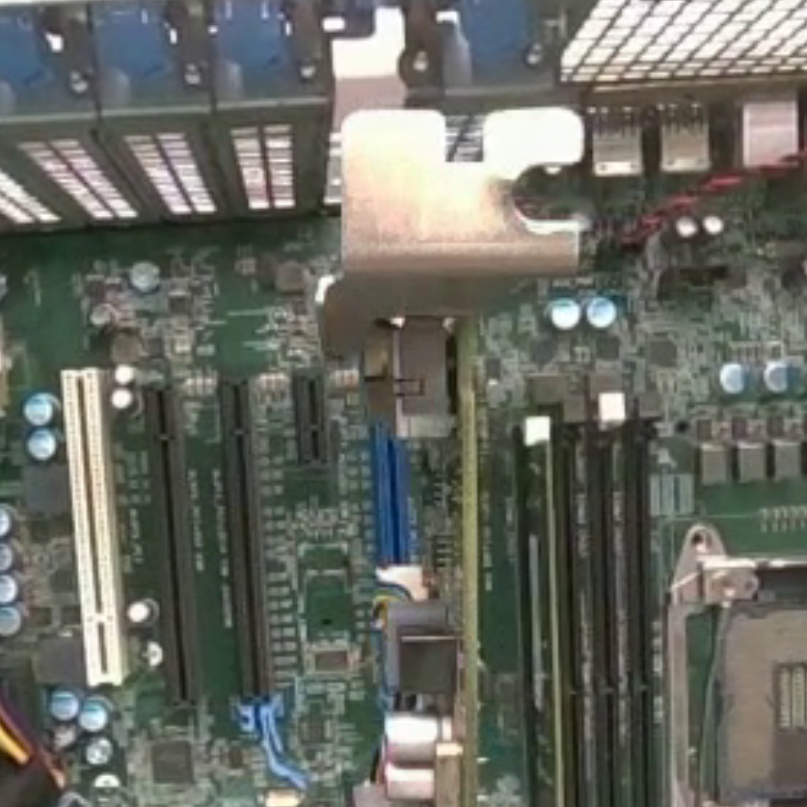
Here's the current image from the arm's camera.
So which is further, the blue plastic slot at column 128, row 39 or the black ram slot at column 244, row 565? The black ram slot
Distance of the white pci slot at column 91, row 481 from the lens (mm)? 305 mm
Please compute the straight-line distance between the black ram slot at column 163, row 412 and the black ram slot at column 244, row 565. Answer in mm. 47 mm
